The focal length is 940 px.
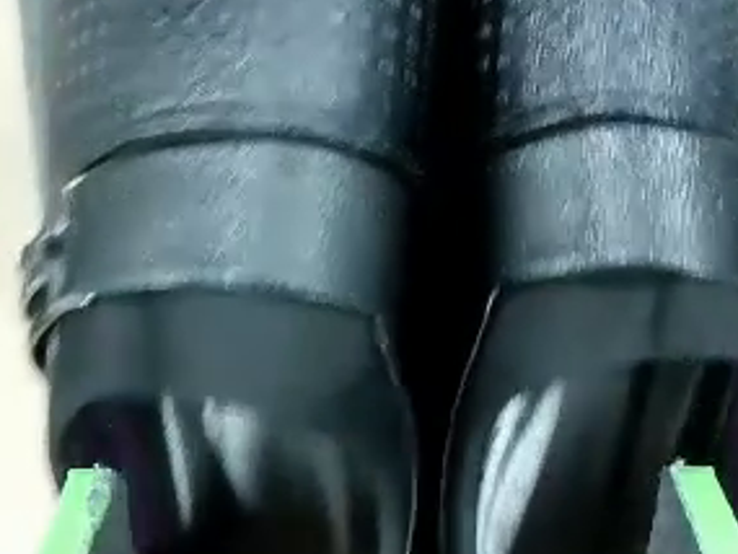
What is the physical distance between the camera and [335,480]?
0.14 m

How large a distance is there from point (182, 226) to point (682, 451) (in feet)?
0.28

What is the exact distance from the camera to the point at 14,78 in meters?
0.31

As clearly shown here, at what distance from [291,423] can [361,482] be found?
0.050ft

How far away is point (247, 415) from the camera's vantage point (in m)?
0.14

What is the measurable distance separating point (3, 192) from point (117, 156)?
0.637 feet

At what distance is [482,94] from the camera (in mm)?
153

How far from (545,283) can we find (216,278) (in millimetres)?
49

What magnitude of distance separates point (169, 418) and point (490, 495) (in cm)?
5.1

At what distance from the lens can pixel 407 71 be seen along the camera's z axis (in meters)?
0.15

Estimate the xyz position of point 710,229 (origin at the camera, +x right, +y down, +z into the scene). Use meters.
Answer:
(0.052, -0.007, 0.137)

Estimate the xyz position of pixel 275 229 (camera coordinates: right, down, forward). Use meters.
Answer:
(-0.014, -0.007, 0.139)

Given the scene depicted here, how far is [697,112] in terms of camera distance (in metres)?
0.14

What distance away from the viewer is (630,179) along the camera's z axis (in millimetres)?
139

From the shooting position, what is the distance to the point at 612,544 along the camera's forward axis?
5.55 inches

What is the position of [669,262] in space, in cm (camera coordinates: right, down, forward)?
(4.5, -0.2, 13.5)

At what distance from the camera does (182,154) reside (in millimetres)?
142

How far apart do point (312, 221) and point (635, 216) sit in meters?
0.05
